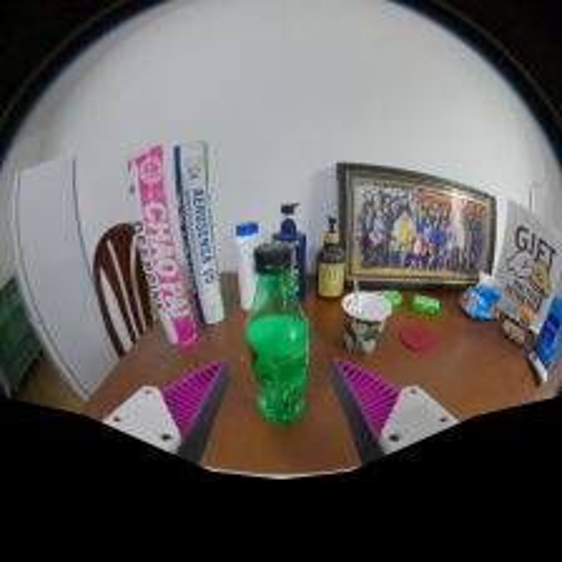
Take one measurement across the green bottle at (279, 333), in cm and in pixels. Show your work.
Real size ~ 5.7 cm
Edges: (247, 333), (307, 333)
Apparent size = 307 - 247 = 60 px
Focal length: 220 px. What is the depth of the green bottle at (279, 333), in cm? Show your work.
Distance = focal length * real size / apparent size = 220 * 5.7 / 60 = 20.9 cm
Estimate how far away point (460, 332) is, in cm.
38.6
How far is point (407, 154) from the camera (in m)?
0.505
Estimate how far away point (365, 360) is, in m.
0.369
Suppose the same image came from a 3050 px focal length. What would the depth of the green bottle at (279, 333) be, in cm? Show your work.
Distance = focal length * real size / apparent size = 3050 * 5.7 / 60 = 289.8 cm
